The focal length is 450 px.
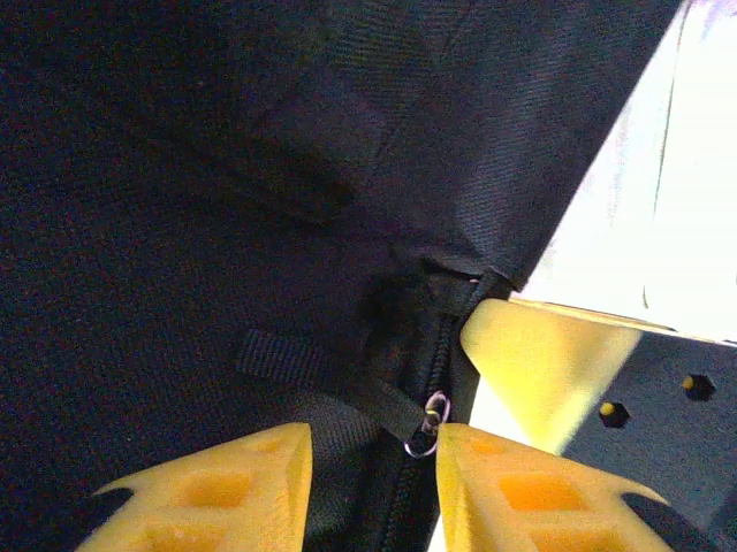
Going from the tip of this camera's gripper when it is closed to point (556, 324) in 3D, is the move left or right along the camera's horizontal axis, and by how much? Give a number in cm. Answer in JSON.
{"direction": "right", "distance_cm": 4.3}

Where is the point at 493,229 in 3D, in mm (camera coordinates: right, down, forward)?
(31, -12, 114)

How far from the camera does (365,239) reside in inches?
4.27

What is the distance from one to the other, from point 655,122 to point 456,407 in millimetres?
316

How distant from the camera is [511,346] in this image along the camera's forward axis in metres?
0.112

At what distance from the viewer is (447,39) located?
0.097 m

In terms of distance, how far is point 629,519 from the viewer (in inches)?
2.29

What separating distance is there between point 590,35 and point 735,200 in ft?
0.901

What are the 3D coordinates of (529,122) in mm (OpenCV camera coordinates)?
(40, -38, 112)

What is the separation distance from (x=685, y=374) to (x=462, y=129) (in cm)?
7.2

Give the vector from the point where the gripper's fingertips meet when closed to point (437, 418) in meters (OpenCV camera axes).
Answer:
(0.016, 0.005, 0.015)

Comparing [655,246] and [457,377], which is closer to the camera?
[457,377]

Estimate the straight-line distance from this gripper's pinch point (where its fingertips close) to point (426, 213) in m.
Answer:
0.049

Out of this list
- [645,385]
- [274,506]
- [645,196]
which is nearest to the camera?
[274,506]

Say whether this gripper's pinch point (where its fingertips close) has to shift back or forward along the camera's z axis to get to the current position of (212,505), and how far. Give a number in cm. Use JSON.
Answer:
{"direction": "back", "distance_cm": 2.5}

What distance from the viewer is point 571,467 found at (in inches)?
2.81

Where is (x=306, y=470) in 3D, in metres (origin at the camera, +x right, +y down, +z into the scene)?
(-0.012, 0.039, 0.089)

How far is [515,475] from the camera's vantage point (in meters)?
0.071

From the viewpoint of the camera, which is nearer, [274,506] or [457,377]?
[274,506]

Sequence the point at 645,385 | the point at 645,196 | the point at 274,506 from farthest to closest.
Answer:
the point at 645,196, the point at 645,385, the point at 274,506

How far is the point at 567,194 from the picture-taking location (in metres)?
0.123

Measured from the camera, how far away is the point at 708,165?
318 mm

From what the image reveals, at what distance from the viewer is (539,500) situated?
0.073 meters

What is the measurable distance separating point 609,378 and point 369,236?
6.2cm

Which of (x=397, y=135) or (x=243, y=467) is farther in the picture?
(x=397, y=135)

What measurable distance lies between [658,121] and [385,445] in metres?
0.337

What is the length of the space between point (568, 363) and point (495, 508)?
51 mm
